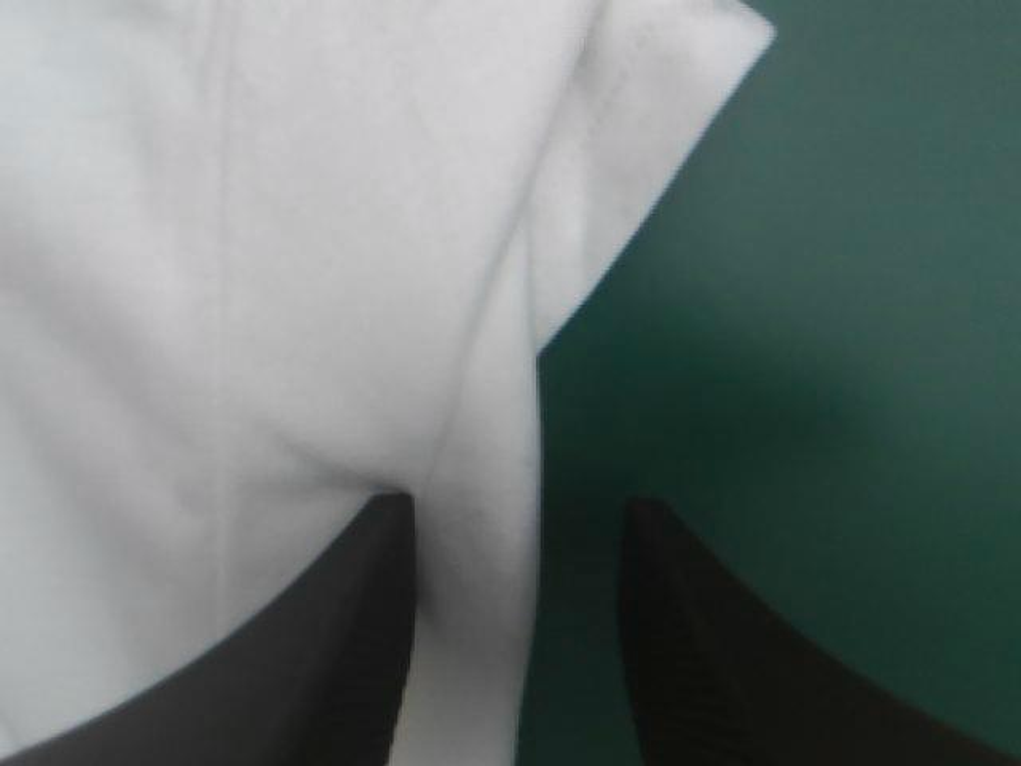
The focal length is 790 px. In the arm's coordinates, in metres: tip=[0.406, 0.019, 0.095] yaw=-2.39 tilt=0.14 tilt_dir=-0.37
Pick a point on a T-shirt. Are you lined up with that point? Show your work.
T-shirt: pixel (303, 227)
Spot straight below the gripper: (519, 536)
Offset right in the picture ≈ -0.033 m
Offset up in the picture ≈ 0.049 m
Picture right, in the arm's axes = (cos(yaw), sin(yaw)) = (cos(-2.39), sin(-2.39)) = (-0.731, -0.683)
Picture up, in the arm's axes = (-sin(yaw), cos(yaw)) = (0.683, -0.731)
Move = offset right × picture right + offset up × picture up = -0.033 × (-0.731, -0.683) + 0.049 × (0.683, -0.731) = (0.058, -0.013) m
Target = tip + move = (0.406, 0.019) + (0.058, -0.013) = (0.464, 0.006) m
Length of the move = √(0.058² + (-0.013)²) = 0.059 m
Lined up (within 0.02 m)? 0.059 ≥ 0.02, so no
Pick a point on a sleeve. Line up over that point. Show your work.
Sleeve: pixel (661, 63)
Spot straight below the gripper: (519, 536)
Offset right in the picture ≈ 0.018 m
Offset up in the picture ≈ 0.073 m
Picture right, in the arm's axes = (cos(yaw), sin(yaw)) = (cos(-2.39), sin(-2.39)) = (-0.731, -0.683)
Picture up, in the arm's axes = (-sin(yaw), cos(yaw)) = (0.683, -0.731)
Move = offset right × picture right + offset up × picture up = 0.018 × (-0.731, -0.683) + 0.073 × (0.683, -0.731) = (0.037, -0.066) m
Target = tip + move = (0.406, 0.019) + (0.037, -0.066) = (0.443, -0.047) m
Length of the move = √(0.037² + (-0.066)²) = 0.076 m
Already lined up (within 0.02 m)? 0.076 ≥ 0.02, so no
